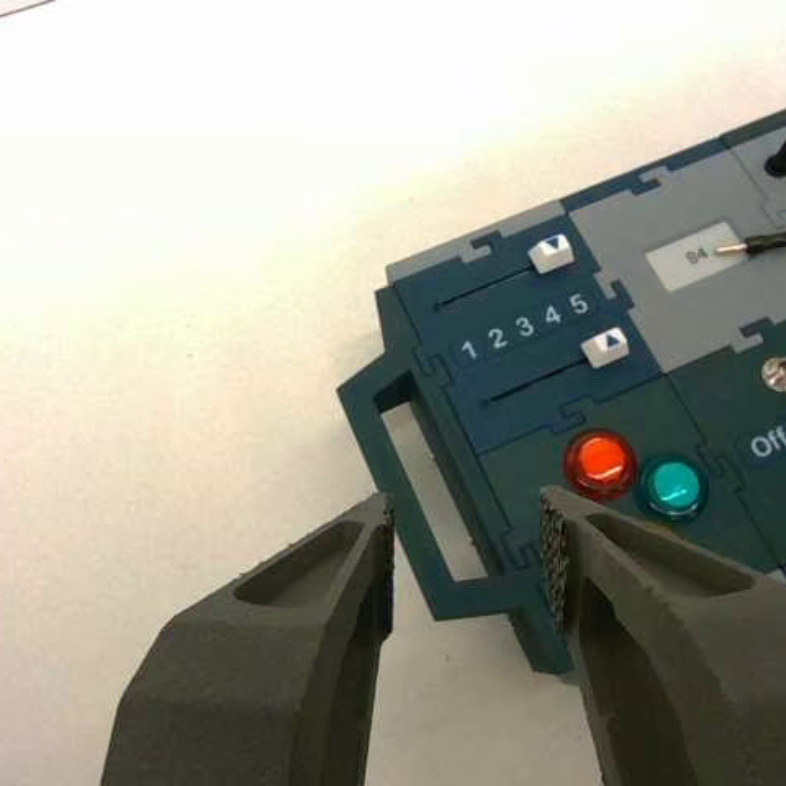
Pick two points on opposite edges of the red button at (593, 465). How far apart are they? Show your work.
Physical size: about 3.2 cm
Endpoints: (565, 465), (636, 465)
Apparent size = 636 - 565 = 71 px
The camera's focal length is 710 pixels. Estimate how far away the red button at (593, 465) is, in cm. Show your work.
Distance from the camera = focal length * physical size / apparent size = 710 * 3.2 / 71 = 32.0 cm
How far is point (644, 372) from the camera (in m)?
0.341
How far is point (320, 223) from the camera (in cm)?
47.8
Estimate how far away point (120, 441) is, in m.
0.429
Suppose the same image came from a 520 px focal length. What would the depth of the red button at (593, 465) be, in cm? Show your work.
Distance from the camera = focal length * physical size / apparent size = 520 * 3.2 / 71 = 23.4 cm
